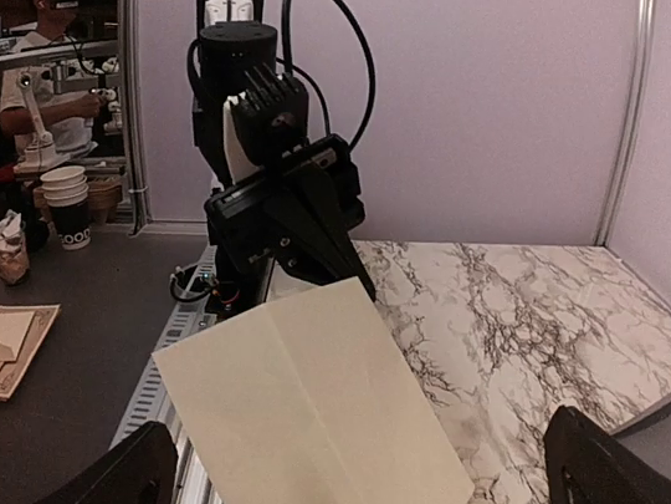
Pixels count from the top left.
sensor-to-point 608,494 distance	6.1 cm
sensor-to-point 147,279 distance	64.7 cm
sensor-to-point 282,112 distance	19.6 cm
sensor-to-point 409,21 distance	68.1 cm
sensor-to-point 234,354 distance	16.0 cm
sensor-to-point 523,235 distance	87.9 cm
point 541,495 z distance from camera	32.7 cm
